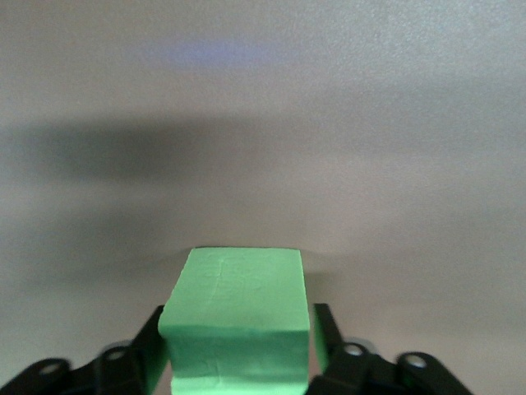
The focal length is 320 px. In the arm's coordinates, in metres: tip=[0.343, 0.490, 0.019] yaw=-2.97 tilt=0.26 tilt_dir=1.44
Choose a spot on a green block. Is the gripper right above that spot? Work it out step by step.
Green block: pixel (234, 320)
Going straight down, the gripper lands at: (244, 314)
Gap right in the image ≈ 0.002 m
Gap up in the image ≈ 0.027 m
Image right, in the arm's axes = (cos(yaw), sin(yaw)) = (cos(-2.97), sin(-2.97)) = (-0.985, -0.171)
Image up, in the arm's axes = (-sin(yaw), cos(yaw)) = (0.171, -0.985)
Move = gap right × image right + gap up × image up = 0.002 × (-0.985, -0.171) + 0.027 × (0.171, -0.985) = (0.003, -0.027) m
Target = tip + move = (0.343, 0.490) + (0.003, -0.027) = (0.346, 0.463) m
Distance to move = √(0.003² + (-0.027)²) = 0.027 m
Lined up (within 0.02 m)? 0.027 ≥ 0.02, so no
